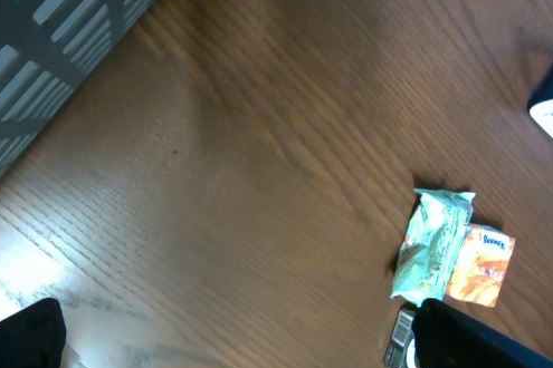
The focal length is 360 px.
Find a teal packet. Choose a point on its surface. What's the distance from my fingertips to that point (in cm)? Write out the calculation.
Where the fingertips would meet: pixel (232, 320), depth ≈ 9.5 cm
Teal packet: pixel (438, 224), depth ≈ 33.0 cm
Ahead = object depth - fingertip depth = 33.0 - 9.5 = 23.5 cm
Right of the fingertips ≈ 18.6 cm
Down from the fingertips ≈ -0.4 cm
Straight-line distance = √(ahead² + right² + down²) = √(23.5² + 18.6² + (-0.4)²) = 30.0 cm
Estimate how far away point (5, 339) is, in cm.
7.5
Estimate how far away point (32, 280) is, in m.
0.28
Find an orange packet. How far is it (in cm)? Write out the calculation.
Pixel: (485, 253)
Edge pixels: (469, 301), (493, 228)
Apparent size = √((493 - 469)² + (301 - 228)²) = 77 px
Real size ≈ 7.5 cm
Distance from the camera = focal length · real size / apparent size = 360 · 7.5 / 77 = 35.1 cm
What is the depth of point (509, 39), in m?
0.36
